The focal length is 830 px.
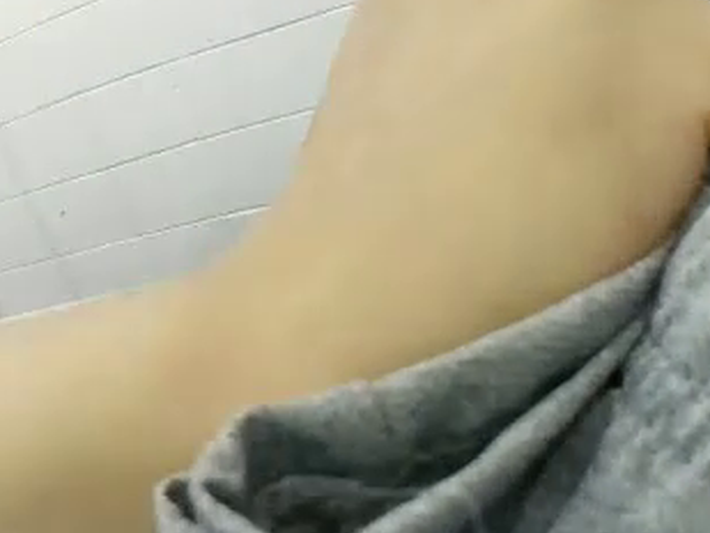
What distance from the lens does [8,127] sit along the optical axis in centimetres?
198.2

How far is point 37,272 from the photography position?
215.8 cm

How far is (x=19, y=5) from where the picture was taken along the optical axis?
6.016ft

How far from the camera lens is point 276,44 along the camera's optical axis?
1760 millimetres

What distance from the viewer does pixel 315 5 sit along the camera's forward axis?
171.0cm

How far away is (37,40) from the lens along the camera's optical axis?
1.864 meters

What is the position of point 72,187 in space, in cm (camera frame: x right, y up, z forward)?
(-71.3, 20.3, 201.5)

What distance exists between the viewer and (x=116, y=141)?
1.935 meters

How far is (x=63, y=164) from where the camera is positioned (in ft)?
6.536

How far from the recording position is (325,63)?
175.4 centimetres
